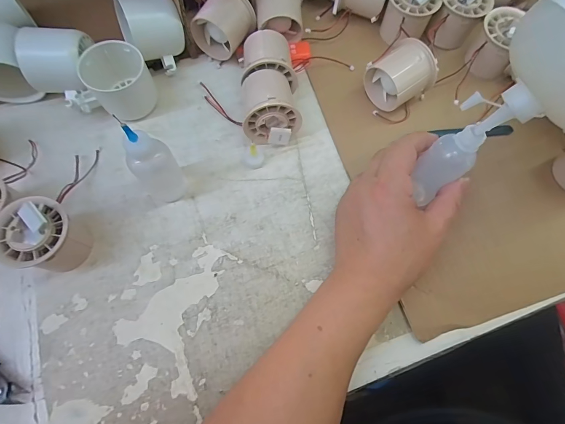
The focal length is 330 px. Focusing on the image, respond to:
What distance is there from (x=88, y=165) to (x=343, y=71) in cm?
28.2

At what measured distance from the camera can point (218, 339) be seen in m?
0.282

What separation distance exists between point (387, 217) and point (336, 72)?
206 mm

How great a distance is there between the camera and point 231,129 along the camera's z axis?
34.6 centimetres

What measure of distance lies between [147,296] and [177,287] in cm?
2.6

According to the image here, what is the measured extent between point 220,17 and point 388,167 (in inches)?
8.89

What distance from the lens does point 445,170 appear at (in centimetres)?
25.5

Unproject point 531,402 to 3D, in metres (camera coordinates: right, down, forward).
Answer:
(0.313, 0.239, 0.399)

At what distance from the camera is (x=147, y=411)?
263mm

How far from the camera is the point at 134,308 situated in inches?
11.38

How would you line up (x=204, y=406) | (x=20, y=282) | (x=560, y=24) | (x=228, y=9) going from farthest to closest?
1. (x=228, y=9)
2. (x=20, y=282)
3. (x=204, y=406)
4. (x=560, y=24)

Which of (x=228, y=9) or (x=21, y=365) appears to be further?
(x=228, y=9)

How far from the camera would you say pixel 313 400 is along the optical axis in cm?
21.5

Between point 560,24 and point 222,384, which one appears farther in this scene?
point 222,384

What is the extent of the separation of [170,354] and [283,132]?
222 millimetres

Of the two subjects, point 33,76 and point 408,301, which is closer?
point 408,301

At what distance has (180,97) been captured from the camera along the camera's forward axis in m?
0.359

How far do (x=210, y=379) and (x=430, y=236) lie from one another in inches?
8.22

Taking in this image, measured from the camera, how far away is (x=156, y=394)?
0.875 ft

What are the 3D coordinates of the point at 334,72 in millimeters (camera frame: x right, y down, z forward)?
(59, -155, 362)

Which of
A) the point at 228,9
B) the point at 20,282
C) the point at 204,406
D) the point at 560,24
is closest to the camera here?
the point at 560,24

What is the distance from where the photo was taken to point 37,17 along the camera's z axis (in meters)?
0.384

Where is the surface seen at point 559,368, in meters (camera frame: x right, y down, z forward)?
(0.369, 0.208, 0.421)
